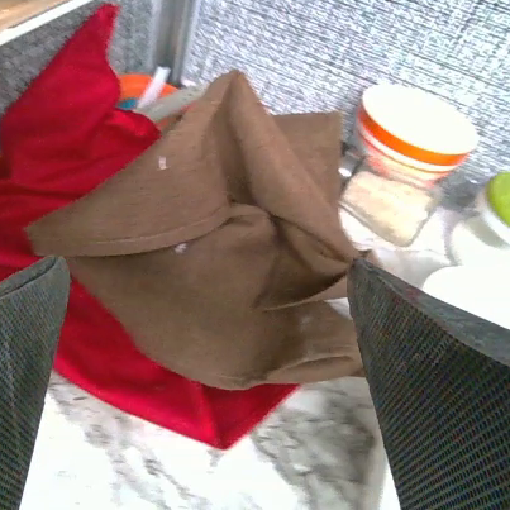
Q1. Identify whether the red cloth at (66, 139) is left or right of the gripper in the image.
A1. left

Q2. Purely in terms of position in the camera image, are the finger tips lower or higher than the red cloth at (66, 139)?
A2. lower

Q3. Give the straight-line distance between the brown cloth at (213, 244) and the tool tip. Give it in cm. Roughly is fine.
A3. approximately 19 cm

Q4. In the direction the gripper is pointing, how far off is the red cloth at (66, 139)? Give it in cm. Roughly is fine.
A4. approximately 23 cm

